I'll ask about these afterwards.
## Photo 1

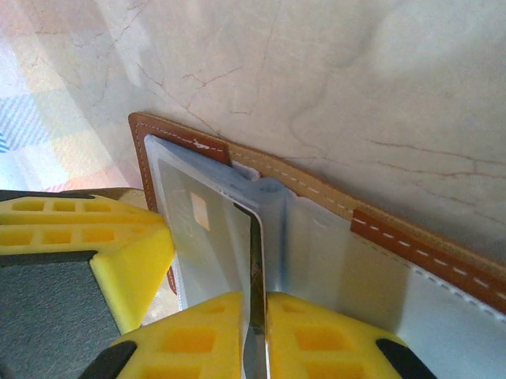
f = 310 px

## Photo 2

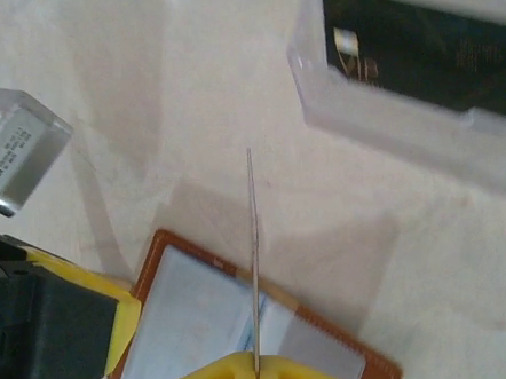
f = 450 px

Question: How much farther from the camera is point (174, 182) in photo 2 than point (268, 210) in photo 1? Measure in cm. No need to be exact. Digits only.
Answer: 19

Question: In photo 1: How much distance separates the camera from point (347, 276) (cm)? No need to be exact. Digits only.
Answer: 7

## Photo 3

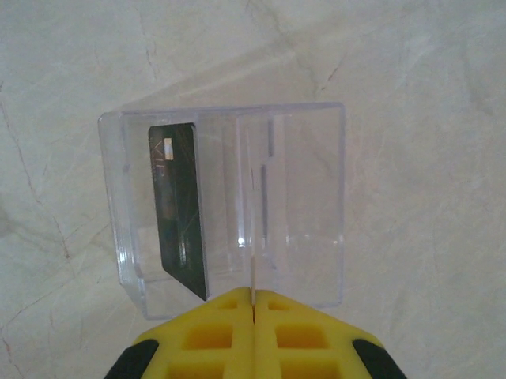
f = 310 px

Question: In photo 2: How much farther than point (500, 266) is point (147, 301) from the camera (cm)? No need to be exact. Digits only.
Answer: 7

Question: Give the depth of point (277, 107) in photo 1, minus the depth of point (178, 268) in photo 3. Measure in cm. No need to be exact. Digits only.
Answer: -11

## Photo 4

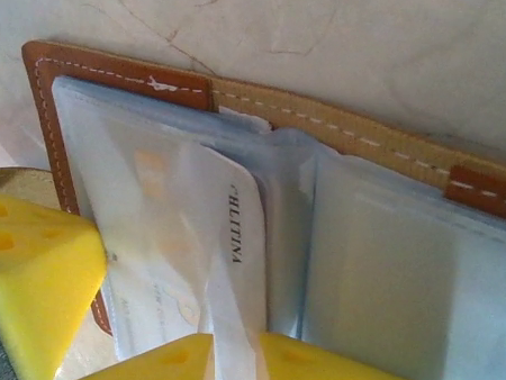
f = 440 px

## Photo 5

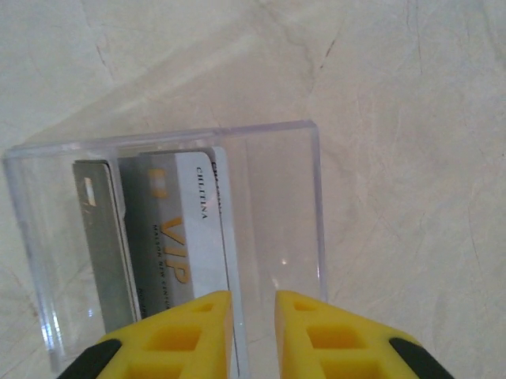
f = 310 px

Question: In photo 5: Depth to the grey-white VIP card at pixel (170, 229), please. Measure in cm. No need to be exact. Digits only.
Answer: 12

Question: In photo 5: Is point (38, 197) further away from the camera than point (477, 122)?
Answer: No

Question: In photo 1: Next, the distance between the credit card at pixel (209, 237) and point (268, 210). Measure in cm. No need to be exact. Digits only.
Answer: 3

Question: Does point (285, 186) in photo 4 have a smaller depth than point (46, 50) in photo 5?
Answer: Yes

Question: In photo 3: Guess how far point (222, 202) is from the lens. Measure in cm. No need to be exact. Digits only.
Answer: 20

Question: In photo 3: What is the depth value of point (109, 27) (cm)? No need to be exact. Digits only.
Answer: 17

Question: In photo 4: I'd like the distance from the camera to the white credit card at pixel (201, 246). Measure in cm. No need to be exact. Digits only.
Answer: 9

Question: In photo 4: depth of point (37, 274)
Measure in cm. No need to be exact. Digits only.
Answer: 9

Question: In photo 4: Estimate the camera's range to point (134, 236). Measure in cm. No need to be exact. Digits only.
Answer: 10

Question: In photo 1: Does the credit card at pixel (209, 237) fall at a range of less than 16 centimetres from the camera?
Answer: Yes

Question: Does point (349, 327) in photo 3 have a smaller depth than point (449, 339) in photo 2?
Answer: Yes

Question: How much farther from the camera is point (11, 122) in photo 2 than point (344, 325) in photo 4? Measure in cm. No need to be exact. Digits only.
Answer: 8

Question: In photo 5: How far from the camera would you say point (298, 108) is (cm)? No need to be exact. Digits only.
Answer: 17

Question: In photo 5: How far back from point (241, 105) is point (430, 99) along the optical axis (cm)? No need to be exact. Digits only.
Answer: 3

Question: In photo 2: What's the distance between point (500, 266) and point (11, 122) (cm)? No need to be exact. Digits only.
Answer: 20

